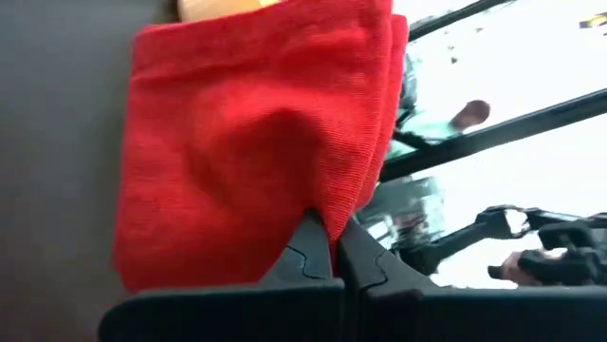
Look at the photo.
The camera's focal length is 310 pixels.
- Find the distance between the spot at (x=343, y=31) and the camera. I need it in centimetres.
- 11.7 cm
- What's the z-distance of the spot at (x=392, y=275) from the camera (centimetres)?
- 6.3 cm
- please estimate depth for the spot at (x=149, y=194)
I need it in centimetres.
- 12.9 cm
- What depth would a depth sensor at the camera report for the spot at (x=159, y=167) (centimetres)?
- 13.4 cm
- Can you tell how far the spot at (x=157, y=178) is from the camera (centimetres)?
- 13.2 cm
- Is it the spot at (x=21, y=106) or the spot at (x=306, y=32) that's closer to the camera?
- the spot at (x=306, y=32)
